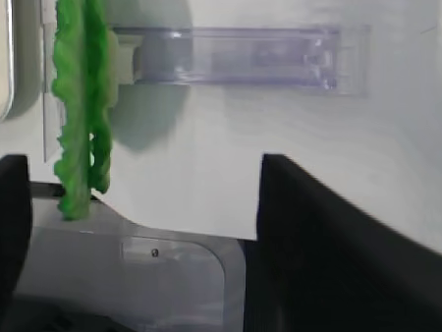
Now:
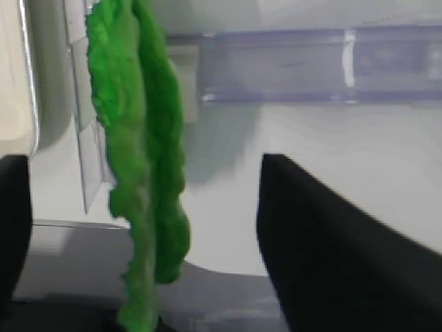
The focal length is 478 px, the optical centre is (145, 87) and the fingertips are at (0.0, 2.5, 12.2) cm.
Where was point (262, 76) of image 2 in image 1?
[191, 63]
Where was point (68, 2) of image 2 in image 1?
out of view
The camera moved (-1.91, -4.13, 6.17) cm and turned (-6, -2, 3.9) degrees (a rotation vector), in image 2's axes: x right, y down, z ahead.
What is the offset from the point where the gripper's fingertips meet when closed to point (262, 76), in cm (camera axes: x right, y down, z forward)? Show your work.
Same point in image 1: (191, 63)
Lens distortion: small
Corrected for the turn = (191, 63) rotated by (6, 2, -3.9) degrees = (205, 8)
Parallax in y = 8 - 76 = -68 px
Pixels from centre = 8 - 87 = -79 px
Depth = (focal length · move down - pixels from centre · move ahead) / parallax = (478 · (-4.13) - (-79) · 6.17) / (-68) = (-1974.14 - (-487.43)) / (-68) = -1486.71 / (-68) = 21.9 cm
Right of the camera = (x - centre x) · depth / focal length = (262 - 145) · 21.9 / 478 = 5.4 cm
Down from the camera = (y - centre y) · depth / focal length = (76 - 87) · 21.9 / 478 = -0.5 cm
From the fingertips = (right, down, depth) - fingertips = (5.4, -0.5, 21.9) - (0.0, 2.5, 12.2) = (5.4, -3.0, 9.7) cm
If I closed now, would that point be between the fingertips? no
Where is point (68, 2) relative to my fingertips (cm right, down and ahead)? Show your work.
Same point in image 1: out of view, so can't triangulate
Estimated depth ≈ 22.7 cm
Right of the camera = (x - centre x) · depth / focal length = (68 - 145) · 22.7 / 478 = -3.7 cm
Down from the camera = (y - centre y) · depth / focal length = (2 - 87) · 22.7 / 478 = -4.0 cm
From the fingertips = (right, down, depth) - fingertips = (-3.7, -4.0, 22.7) - (0.0, 2.5, 12.2) = (-3.7, -6.5, 10.5) cm
If I closed now, would that point be between the fingertips? no
